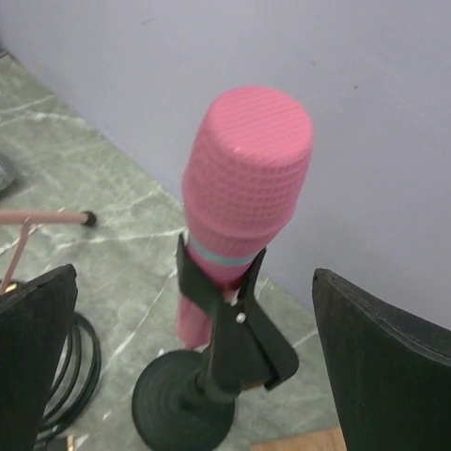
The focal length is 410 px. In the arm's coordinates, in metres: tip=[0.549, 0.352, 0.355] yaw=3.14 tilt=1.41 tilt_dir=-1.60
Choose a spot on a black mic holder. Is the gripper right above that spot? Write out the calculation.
Black mic holder: pixel (245, 347)
Where the gripper would land: (160, 398)
Gap right in the picture ~ 0.029 m
Gap up in the picture ~ -0.015 m (measured parallel to the ground, though from here the point appears above the landing spot)
Picture right, in the arm's axes = (cos(yaw), sin(yaw)) = (cos(3.14), sin(3.14)) = (-1.000, 0.002)
Picture up, in the arm's axes = (-sin(yaw), cos(yaw)) = (-0.002, -1.000)
Move = gap right * picture right + gap up * picture up = 0.029 * (-1.000, 0.002) + (-0.015) * (-0.002, -1.000) = (-0.029, 0.015) m
New position = tip + move = (0.549, 0.352) + (-0.029, 0.015) = (0.520, 0.367) m
Length of the move = sqrt((-0.029)**2 + 0.015**2) = 0.033 m
Lined up (within 0.02 m)? 0.033 >= 0.02, so no
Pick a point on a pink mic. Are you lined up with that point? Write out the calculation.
Pink mic: pixel (245, 171)
Where the gripper would land: (160, 398)
Gap right in the picture ~ 0.012 m
Gap up in the picture ~ 0.017 m
Picture right, in the arm's axes = (cos(yaw), sin(yaw)) = (cos(3.14), sin(3.14)) = (-1.000, 0.002)
Picture up, in the arm's axes = (-sin(yaw), cos(yaw)) = (-0.002, -1.000)
Move = gap right * picture right + gap up * picture up = 0.012 * (-1.000, 0.002) + 0.017 * (-0.002, -1.000) = (-0.012, -0.017) m
New position = tip + move = (0.549, 0.352) + (-0.012, -0.017) = (0.537, 0.335) m
Length of the move = sqrt((-0.012)**2 + (-0.017)**2) = 0.021 m
Lined up (within 0.02 m)? 0.021 >= 0.02, so no
